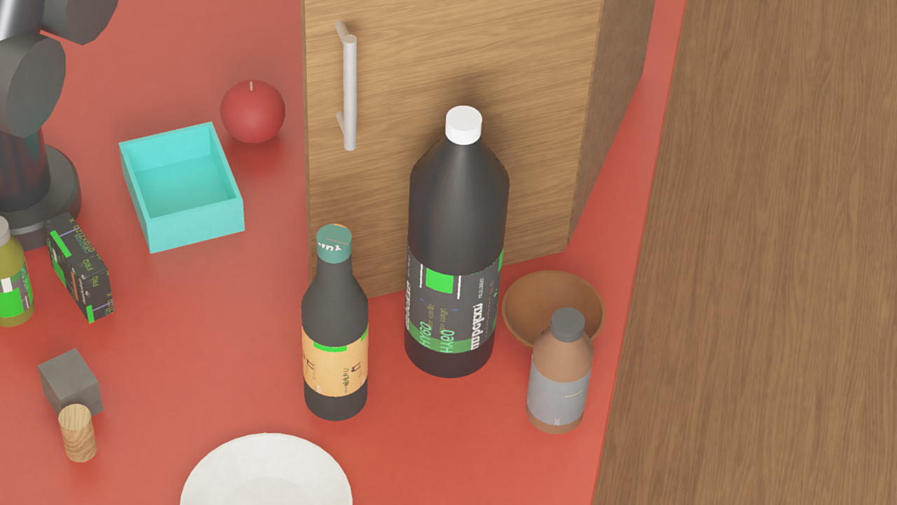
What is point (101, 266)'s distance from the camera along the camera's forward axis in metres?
1.70

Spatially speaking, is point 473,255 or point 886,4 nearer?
point 473,255

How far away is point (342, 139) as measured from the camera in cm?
158.5

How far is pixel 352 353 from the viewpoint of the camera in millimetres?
1606

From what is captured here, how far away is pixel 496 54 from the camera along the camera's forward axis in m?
1.57

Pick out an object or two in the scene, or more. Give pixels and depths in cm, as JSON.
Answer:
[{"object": "bottle", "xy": [335, 331], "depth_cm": 157.3}, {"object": "bowl", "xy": [546, 297], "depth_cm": 177.5}]

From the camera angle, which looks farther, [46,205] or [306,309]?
[46,205]

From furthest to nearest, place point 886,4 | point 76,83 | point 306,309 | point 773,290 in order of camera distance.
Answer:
point 886,4 → point 773,290 → point 76,83 → point 306,309

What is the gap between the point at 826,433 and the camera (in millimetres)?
2682

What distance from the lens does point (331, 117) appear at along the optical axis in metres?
1.56

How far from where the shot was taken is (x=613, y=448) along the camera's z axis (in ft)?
8.69

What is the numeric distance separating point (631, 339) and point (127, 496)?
1.30 metres

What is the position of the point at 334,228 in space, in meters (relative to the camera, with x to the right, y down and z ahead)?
(-0.097, -0.021, 1.528)

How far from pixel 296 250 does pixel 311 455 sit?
0.865 ft

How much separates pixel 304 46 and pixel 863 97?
1867 millimetres

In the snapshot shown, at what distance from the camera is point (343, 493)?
1602 mm

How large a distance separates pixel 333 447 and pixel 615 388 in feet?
3.68

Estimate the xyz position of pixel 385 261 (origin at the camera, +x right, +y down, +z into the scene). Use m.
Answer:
(-0.061, 0.009, 1.736)
